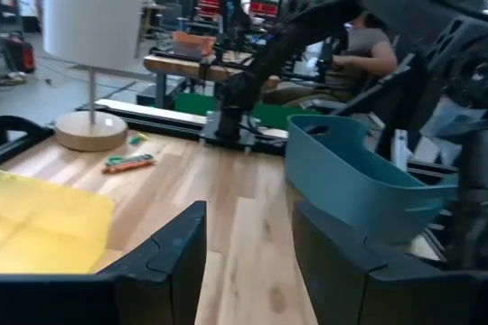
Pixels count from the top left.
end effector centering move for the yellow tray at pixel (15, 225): left 11 inches; down 6 inches
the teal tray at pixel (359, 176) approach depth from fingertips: 10 inches
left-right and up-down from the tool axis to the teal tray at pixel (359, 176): right 7 inches; down 4 inches
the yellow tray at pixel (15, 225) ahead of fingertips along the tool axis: 9 inches
